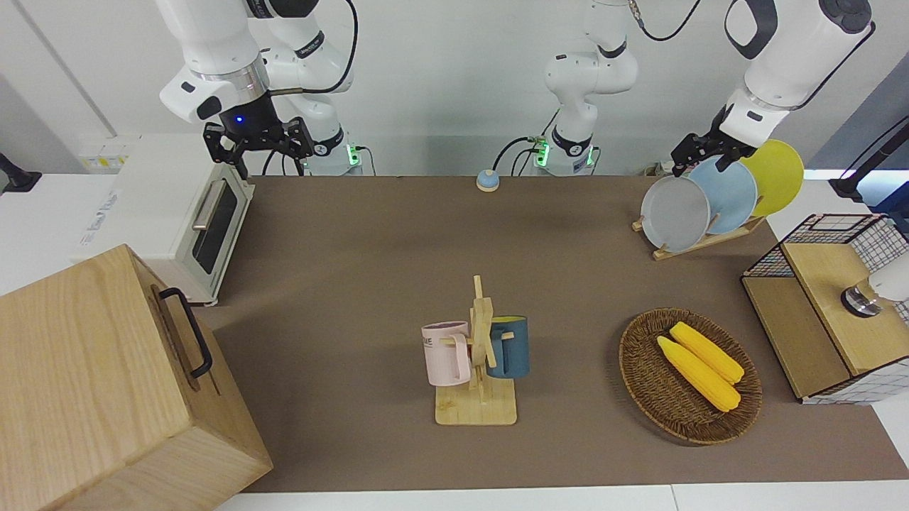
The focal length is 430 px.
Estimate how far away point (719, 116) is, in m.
0.724
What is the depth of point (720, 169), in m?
0.845
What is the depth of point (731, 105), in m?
0.670
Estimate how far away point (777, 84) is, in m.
0.612
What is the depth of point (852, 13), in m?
0.530
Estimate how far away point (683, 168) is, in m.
0.811
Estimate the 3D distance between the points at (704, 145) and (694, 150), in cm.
2.2
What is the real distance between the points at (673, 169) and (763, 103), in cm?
20.5
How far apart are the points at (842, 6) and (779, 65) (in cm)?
8.2
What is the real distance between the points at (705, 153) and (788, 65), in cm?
20.3
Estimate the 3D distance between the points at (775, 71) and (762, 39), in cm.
4.8
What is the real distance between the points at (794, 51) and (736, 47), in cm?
9.0
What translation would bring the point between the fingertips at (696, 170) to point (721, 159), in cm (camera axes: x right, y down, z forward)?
4.2, -2.0, -1.1
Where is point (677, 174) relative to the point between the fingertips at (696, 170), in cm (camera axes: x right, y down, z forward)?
-4.6, 1.1, -1.7
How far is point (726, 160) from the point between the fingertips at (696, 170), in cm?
5.2
